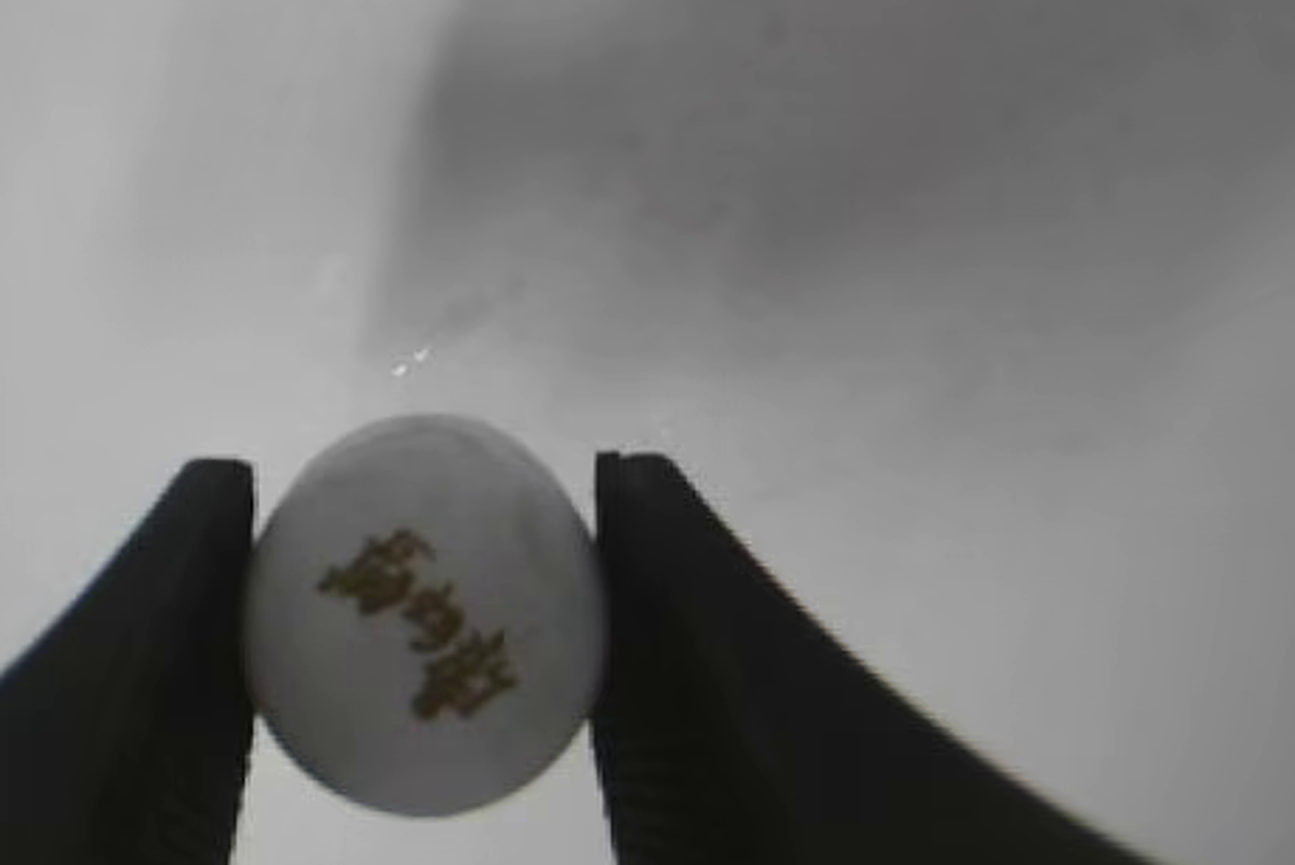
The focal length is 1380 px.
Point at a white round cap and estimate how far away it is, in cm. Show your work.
Position in the image: (420, 595)
Endpoints: (423, 418), (423, 815)
Size in the image = 815 - 418 = 397 px
True size ≈ 2.9 cm
Distance from the camera = focal length · true size / size in the image = 1380 · 2.9 / 397 = 10.1 cm
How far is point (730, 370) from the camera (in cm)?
14.3
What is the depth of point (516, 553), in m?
0.101
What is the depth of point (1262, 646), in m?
0.139
